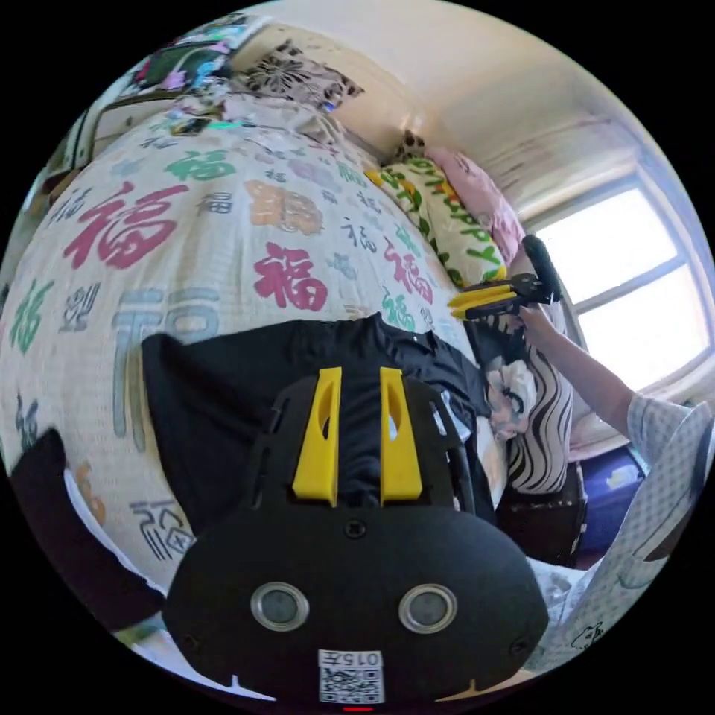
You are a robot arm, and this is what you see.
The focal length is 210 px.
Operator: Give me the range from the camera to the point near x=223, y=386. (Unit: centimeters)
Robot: 20.6
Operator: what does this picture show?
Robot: a black gripper with yellow fingers over a dark piece of clothing on a bed, with a second similar gripper held out on the right.
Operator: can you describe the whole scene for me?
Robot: it's a fisheye view over a bed with a pale cover printed with colorful chinese characters, and a dark garment is laid out near the front. a black gripper with yellow fingers is in the foreground, and a person's arm reaches in from the right with another black and yellow gripper. there are pillows along the side and back of the bed, and a bright window on the right.
